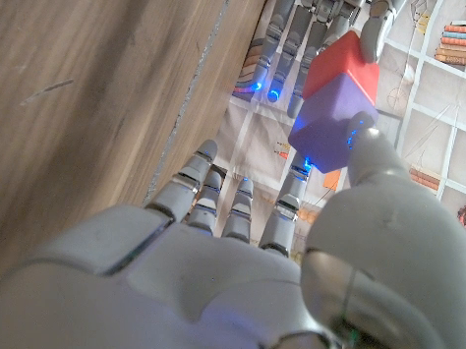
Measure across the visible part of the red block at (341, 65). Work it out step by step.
Physical span ~ 4.8 cm
Endpoints: (311, 63), (379, 69)
Span in pixels = sqrt((379 - 311)**2 + (69 - 63)**2) = 68 px
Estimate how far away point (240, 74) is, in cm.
63.3
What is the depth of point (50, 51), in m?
0.14
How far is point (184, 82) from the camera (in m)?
0.32
